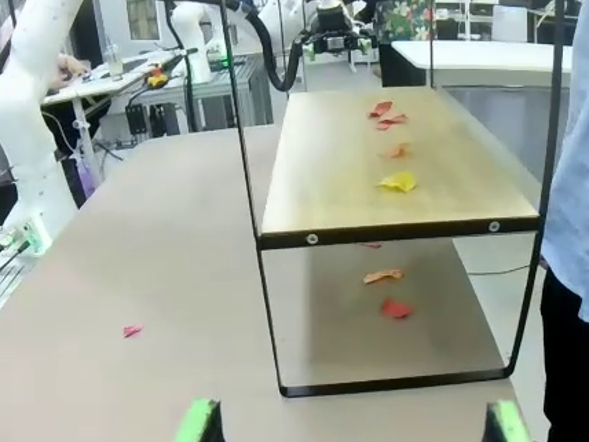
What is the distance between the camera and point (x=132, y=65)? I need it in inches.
About 110.0 in.
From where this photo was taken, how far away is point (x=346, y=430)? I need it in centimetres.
About 37.1 cm.
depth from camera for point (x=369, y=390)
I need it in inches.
About 15.9 in.
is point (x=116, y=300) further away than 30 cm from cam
Yep.
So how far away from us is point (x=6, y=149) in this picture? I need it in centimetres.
About 88.5 cm.
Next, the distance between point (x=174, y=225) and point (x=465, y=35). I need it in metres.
About 4.676 m.
